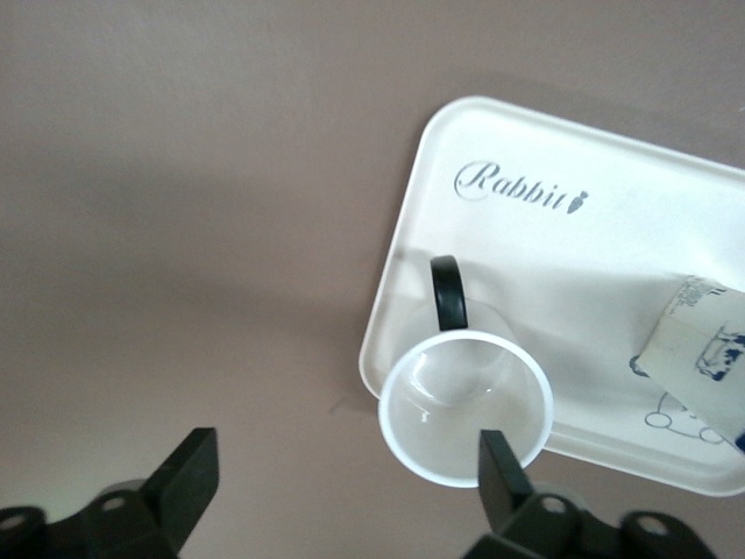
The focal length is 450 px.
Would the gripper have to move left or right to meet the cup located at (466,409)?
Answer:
Right.
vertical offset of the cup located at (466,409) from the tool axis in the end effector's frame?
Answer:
Down 4.4 cm.
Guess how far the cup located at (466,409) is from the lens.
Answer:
33.1 cm.
